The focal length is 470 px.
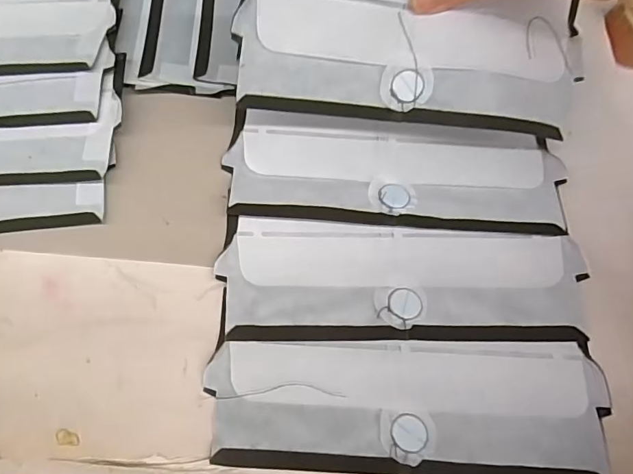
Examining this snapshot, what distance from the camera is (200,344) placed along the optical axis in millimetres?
294

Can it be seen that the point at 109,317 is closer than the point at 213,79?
Yes

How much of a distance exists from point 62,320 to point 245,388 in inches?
4.98

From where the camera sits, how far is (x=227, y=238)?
0.321 meters

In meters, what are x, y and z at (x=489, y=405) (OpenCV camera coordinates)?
(0.105, 0.104, 0.302)

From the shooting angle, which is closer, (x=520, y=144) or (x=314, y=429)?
(x=314, y=429)

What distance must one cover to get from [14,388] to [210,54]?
10.96 inches

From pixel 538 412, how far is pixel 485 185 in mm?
156

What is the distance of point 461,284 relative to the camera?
0.330 metres

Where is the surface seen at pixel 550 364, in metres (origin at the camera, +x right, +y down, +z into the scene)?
(0.146, 0.081, 0.317)

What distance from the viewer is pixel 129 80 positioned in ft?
1.133

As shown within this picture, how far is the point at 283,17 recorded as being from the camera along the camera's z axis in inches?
12.11

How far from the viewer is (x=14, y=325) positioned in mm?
280

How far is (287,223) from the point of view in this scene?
333 mm

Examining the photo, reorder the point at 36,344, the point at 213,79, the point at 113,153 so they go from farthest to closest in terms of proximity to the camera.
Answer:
1. the point at 213,79
2. the point at 113,153
3. the point at 36,344

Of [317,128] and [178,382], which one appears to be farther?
[317,128]

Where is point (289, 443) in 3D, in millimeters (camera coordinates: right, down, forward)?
(-17, 123, 276)

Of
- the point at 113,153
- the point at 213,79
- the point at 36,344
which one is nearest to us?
the point at 36,344

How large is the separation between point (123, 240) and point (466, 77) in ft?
0.847

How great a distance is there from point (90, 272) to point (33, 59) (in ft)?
0.592

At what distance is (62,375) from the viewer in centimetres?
27.3

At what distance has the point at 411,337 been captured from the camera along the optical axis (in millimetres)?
310

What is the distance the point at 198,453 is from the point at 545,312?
0.786 ft
